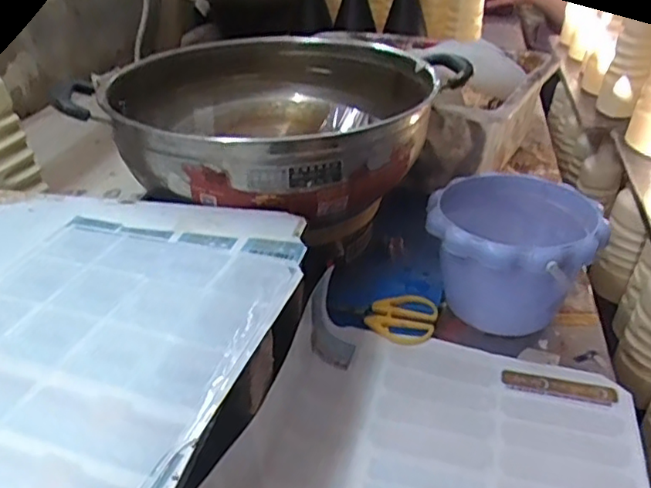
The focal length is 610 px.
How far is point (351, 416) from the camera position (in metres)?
0.501

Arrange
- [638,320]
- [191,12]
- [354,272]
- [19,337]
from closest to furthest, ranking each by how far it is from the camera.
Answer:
1. [19,337]
2. [354,272]
3. [638,320]
4. [191,12]

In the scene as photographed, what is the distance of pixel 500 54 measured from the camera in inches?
34.88

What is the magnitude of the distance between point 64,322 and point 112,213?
5.77 inches

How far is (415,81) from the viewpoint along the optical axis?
2.070ft

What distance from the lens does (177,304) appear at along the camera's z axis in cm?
40.9

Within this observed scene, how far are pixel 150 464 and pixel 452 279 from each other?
351 millimetres

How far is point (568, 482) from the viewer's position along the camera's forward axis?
44.2cm

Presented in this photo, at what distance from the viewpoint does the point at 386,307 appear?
592 mm

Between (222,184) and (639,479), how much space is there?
1.252ft

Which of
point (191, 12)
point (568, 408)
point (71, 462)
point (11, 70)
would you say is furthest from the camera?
point (191, 12)

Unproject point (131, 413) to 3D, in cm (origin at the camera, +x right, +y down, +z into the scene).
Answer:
(-10.5, 9.2, 33.2)

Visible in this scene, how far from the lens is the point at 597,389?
1.692ft

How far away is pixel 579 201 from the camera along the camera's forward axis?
572 millimetres

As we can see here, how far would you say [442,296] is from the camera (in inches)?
24.35

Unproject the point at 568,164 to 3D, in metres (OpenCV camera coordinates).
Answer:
(0.561, -0.184, 1.408)

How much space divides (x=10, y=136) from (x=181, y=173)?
0.216 metres

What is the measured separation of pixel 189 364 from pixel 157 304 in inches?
2.63

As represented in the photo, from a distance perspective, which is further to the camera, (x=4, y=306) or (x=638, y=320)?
(x=638, y=320)

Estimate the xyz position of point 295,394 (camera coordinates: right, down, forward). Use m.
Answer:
(-0.025, 0.124, 0.500)

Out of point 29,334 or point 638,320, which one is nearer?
point 29,334

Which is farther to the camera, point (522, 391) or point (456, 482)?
point (522, 391)

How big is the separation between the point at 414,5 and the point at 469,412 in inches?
32.73
